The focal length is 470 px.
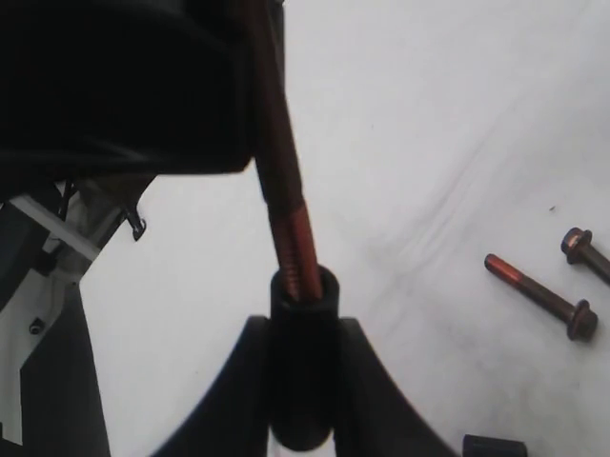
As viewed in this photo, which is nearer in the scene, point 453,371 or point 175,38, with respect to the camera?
point 175,38

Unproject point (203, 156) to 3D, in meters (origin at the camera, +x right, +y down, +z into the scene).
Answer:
(-0.018, -0.009, 0.080)

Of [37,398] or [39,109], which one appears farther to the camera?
[37,398]

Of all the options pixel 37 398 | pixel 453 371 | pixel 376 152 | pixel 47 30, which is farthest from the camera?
pixel 37 398

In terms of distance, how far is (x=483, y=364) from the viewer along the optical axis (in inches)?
9.40

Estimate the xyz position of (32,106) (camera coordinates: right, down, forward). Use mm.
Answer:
(-42, -16, 72)

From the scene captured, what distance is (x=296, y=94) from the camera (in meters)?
0.442

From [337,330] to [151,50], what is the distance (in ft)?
0.230

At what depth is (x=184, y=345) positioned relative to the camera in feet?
1.304

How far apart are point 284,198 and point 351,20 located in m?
0.385

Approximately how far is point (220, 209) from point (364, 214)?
0.577 feet

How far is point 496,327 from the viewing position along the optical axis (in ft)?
0.790

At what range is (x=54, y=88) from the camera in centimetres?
7.1

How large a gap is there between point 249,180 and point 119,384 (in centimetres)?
21.6

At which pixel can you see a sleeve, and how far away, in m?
(303, 376), 0.108 m

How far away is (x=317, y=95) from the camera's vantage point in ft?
1.382

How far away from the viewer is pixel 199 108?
2.99 inches

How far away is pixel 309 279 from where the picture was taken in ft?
0.330
